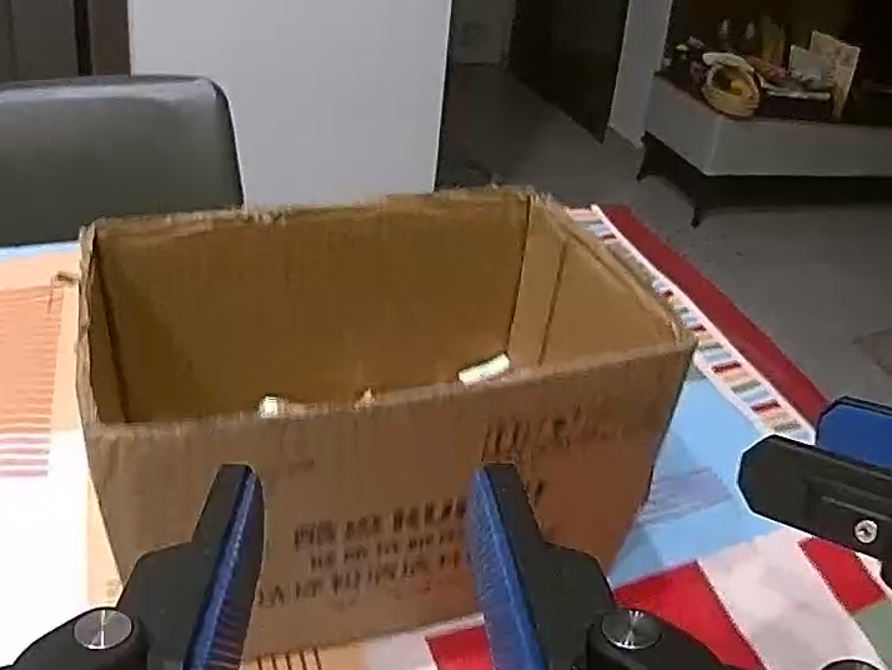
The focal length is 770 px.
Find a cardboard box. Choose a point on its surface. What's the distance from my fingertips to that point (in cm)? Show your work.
Where the fingertips would meet: pixel (364, 492), depth ≈ 13.1 cm
Cardboard box: pixel (315, 306), depth ≈ 39.4 cm
Ahead = object depth - fingertip depth = 39.4 - 13.1 = 26.3 cm
Right of the fingertips ≈ -2.6 cm
Down from the fingertips ≈ -2.7 cm
Distance = √(ahead² + right² + down²) = √(26.3² + (-2.6)² + (-2.7)²) = 26.6 cm
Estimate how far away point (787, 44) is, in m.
2.346
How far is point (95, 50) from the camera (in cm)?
125.1
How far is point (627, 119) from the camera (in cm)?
269.8
